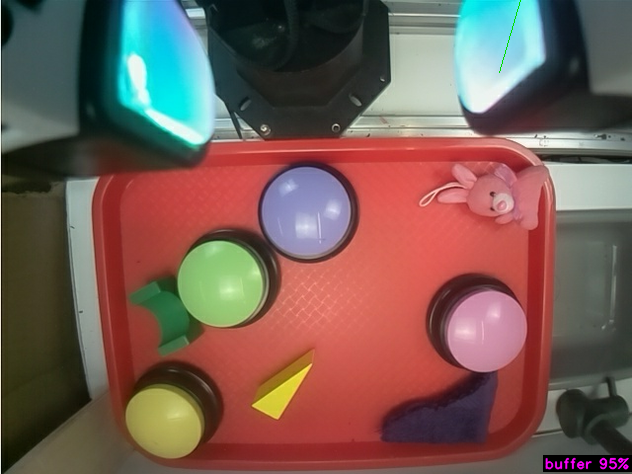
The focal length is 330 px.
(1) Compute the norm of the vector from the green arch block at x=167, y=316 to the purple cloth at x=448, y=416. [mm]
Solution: 274 mm
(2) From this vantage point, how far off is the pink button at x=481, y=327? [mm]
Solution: 265 mm
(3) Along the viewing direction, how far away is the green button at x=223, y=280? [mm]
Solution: 264 mm
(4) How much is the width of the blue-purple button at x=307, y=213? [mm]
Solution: 81 mm
